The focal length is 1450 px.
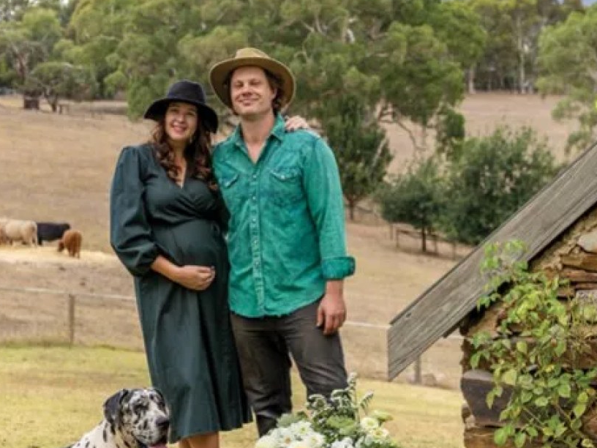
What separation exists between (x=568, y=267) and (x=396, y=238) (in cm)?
5164

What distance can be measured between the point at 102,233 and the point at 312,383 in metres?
43.0

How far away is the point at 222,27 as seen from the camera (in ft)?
179

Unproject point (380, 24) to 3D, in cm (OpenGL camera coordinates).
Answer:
(349, 847, -6184)

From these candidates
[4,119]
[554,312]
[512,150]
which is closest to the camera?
[554,312]

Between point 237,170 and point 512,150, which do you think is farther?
point 512,150

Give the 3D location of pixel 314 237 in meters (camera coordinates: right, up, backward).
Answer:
(0.09, -0.07, -7.90)

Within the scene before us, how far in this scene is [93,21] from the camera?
64287 mm

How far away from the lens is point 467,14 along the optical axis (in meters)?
65.2

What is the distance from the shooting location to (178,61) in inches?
2229

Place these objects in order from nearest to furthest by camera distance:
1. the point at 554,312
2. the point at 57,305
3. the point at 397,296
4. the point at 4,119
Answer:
the point at 554,312
the point at 57,305
the point at 397,296
the point at 4,119

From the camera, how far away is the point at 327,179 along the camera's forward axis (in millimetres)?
7788

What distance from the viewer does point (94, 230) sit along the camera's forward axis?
50638mm

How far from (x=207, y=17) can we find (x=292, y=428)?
166 feet

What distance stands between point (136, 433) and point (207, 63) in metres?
46.8

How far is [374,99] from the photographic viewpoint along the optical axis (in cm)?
6028

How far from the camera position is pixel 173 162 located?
25.9 feet

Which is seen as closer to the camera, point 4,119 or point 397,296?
point 397,296

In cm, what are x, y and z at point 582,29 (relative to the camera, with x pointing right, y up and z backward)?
(1424, 973, -7308)

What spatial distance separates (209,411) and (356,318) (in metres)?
31.0

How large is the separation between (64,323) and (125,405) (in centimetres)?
2233

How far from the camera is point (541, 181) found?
56.9 metres
